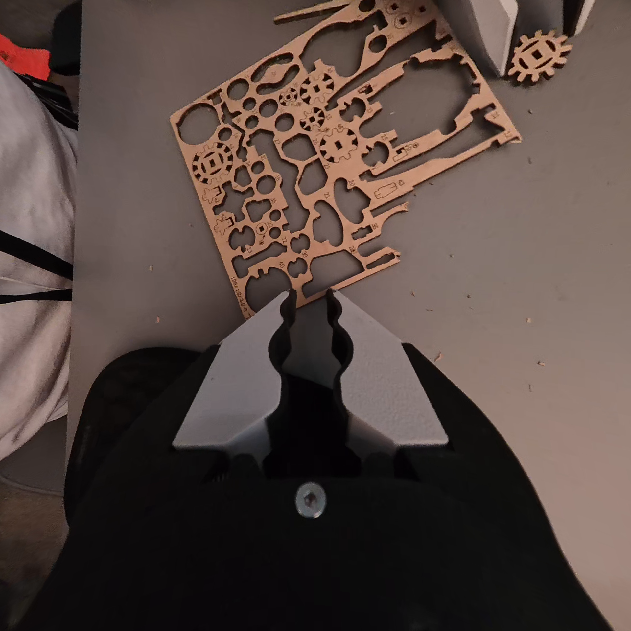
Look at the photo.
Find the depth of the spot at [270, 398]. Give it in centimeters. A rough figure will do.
Maybe 8 cm.
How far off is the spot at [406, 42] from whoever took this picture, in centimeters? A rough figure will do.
17 cm from the camera.
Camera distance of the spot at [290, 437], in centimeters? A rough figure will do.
Around 14 cm.
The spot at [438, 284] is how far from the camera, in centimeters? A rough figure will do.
Roughly 15 cm from the viewpoint.
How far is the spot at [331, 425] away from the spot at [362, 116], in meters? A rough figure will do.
Best guess: 0.18 m.
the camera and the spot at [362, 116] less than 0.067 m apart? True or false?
false
